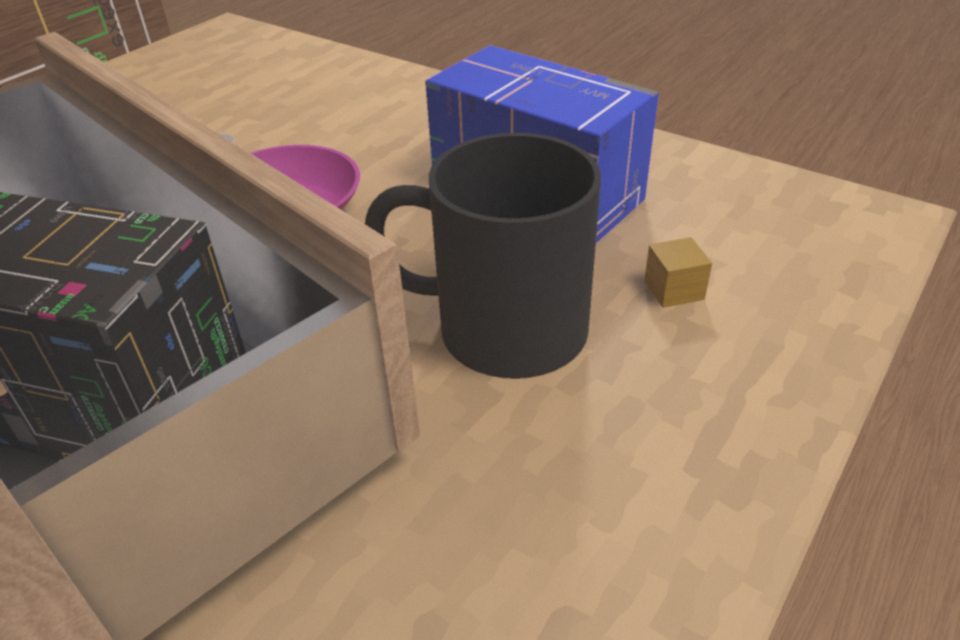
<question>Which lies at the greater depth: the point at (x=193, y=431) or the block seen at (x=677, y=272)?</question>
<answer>block seen at (x=677, y=272)</answer>
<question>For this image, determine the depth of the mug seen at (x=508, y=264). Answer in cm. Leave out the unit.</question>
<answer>33.7</answer>
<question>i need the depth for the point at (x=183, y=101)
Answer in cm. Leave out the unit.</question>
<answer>62.9</answer>
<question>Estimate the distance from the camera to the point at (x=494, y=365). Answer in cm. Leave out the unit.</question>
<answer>37.9</answer>
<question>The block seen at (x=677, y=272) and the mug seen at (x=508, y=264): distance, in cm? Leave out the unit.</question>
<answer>11.3</answer>
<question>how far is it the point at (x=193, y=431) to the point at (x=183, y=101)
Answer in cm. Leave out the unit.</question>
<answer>46.3</answer>
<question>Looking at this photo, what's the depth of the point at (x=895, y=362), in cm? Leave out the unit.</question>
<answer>168.7</answer>
